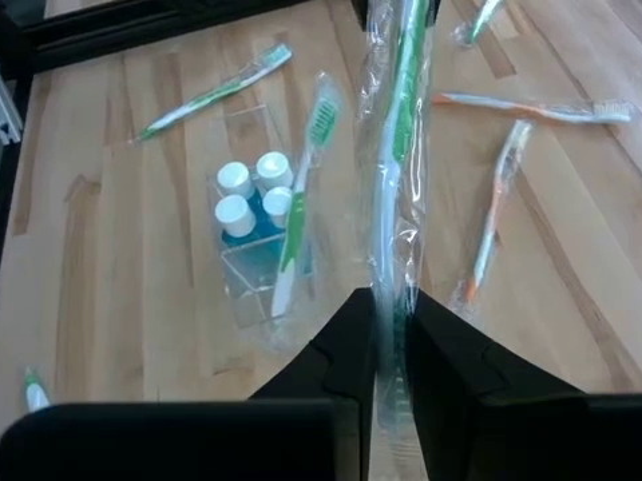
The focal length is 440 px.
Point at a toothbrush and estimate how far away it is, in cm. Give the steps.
Pixel: (277, 55)
Edge pixels: (144, 139), (289, 48)
Span in the image = √((289 - 144)² + (139 - 48)²) = 171 px
Real span ≈ 18.6 cm
Depth = focal length · real span / span in the image = 440 · 18.6 / 171 = 47.9 cm
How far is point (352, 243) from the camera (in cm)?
37.8
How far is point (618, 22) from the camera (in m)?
0.459
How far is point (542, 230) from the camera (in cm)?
36.3
